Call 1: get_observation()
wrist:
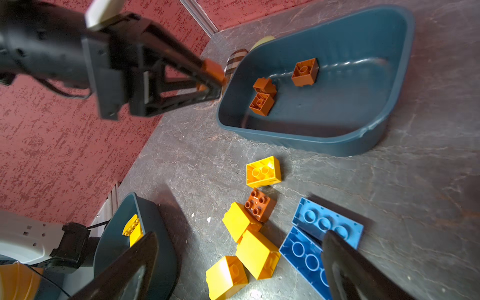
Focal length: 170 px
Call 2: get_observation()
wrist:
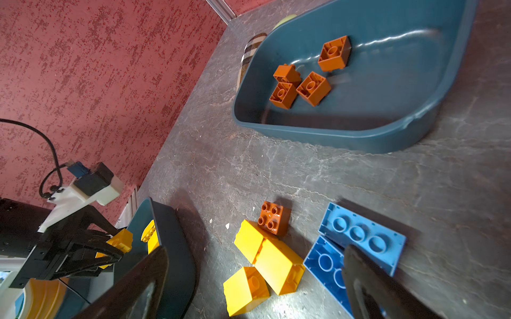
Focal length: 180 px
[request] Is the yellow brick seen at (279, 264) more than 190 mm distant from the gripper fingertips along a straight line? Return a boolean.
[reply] false
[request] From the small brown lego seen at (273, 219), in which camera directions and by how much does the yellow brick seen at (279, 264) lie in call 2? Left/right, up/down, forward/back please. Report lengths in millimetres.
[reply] 1 mm to the right / 31 mm down / 35 mm back
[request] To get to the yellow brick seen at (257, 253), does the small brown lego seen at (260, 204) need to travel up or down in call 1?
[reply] down
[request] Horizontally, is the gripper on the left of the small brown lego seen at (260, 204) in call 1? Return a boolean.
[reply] true
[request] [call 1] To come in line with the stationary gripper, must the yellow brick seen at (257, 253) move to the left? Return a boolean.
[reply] true
